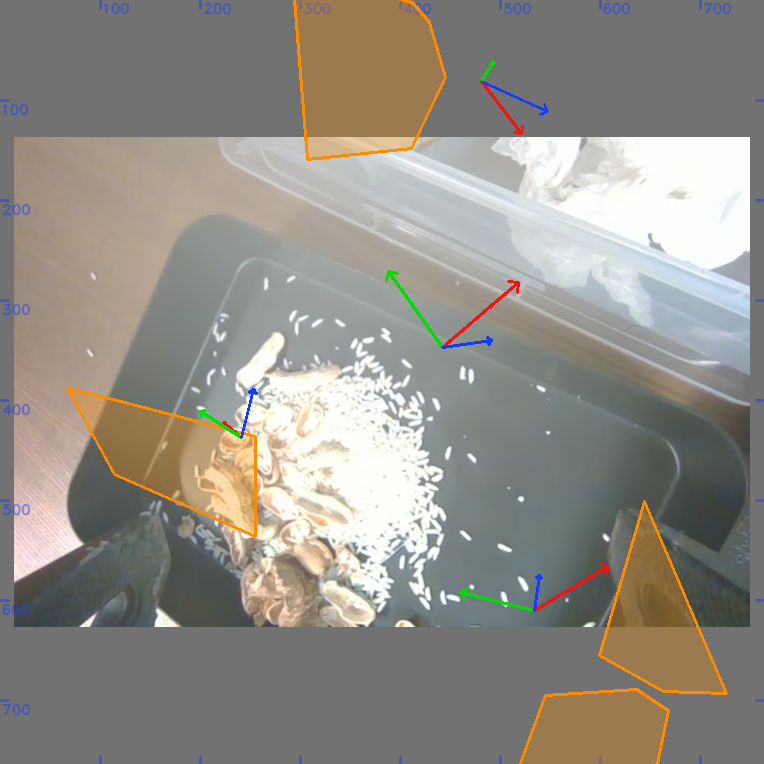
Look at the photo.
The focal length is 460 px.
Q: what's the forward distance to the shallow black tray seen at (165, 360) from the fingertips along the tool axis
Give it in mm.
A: 165 mm.
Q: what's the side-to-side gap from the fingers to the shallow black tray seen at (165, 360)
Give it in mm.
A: 129 mm left.
